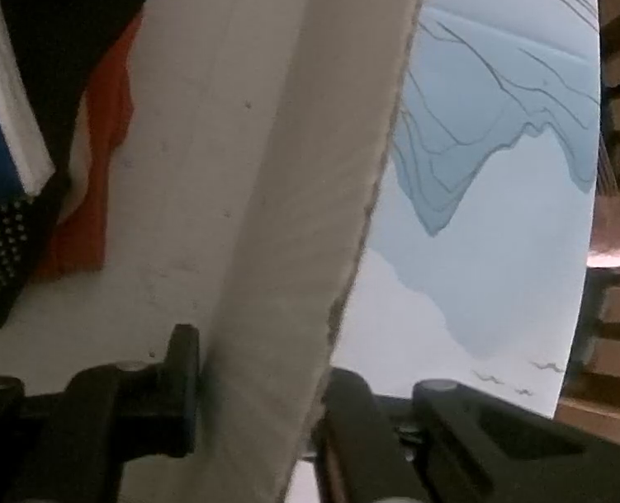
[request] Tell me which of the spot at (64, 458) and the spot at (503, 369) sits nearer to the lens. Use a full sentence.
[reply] Weighing the spot at (64, 458) against the spot at (503, 369) for camera distance, the nearer is the spot at (64, 458).
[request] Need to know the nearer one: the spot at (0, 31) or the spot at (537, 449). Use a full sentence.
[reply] Looking at the spot at (0, 31) and the spot at (537, 449), what sits nearer the lens is the spot at (537, 449).
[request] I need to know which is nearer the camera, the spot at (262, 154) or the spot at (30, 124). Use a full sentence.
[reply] Looking at the spot at (262, 154) and the spot at (30, 124), what sits nearer the lens is the spot at (30, 124).
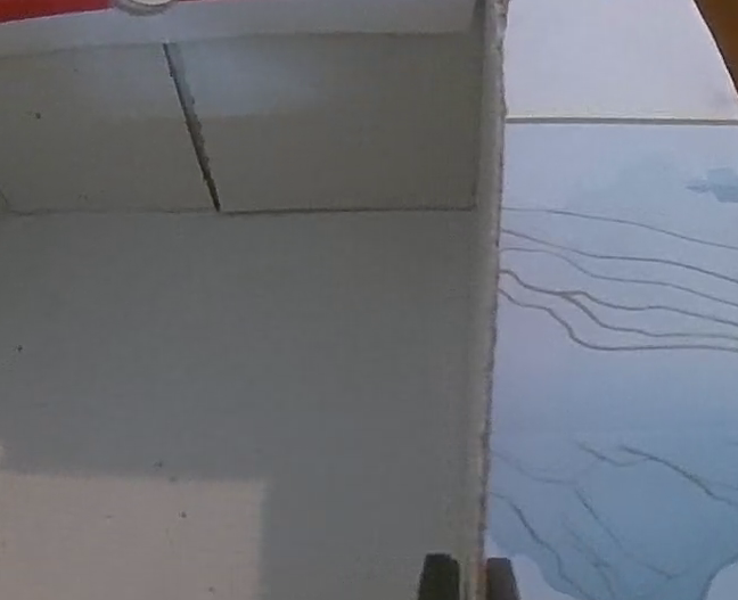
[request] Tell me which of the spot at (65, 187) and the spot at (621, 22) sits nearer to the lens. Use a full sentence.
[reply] Weighing the spot at (65, 187) against the spot at (621, 22) for camera distance, the nearer is the spot at (65, 187).
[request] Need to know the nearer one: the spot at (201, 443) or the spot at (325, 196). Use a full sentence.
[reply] Looking at the spot at (201, 443) and the spot at (325, 196), what sits nearer the lens is the spot at (201, 443).
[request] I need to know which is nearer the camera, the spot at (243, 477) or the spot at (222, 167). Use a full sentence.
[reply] Looking at the spot at (243, 477) and the spot at (222, 167), what sits nearer the lens is the spot at (243, 477).
